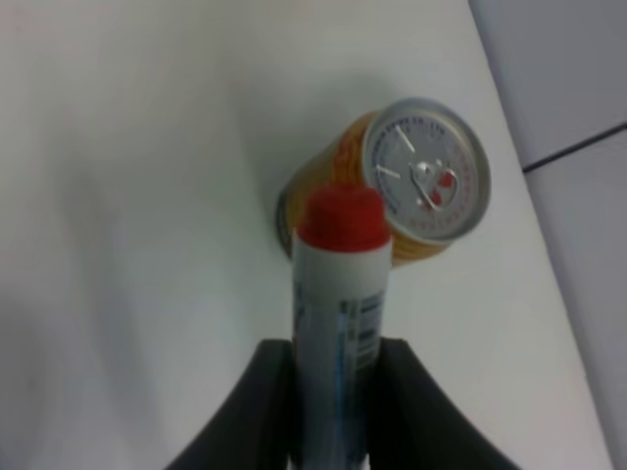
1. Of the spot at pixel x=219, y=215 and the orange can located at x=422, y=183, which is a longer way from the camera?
the spot at pixel x=219, y=215
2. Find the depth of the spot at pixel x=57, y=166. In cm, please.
roughly 25.2 centimetres
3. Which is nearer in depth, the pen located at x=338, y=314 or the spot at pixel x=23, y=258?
the pen located at x=338, y=314
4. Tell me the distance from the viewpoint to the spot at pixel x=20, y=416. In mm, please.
roughly 223 millimetres
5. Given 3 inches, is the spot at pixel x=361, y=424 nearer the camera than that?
no
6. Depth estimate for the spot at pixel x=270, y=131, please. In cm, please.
roughly 30.1 centimetres
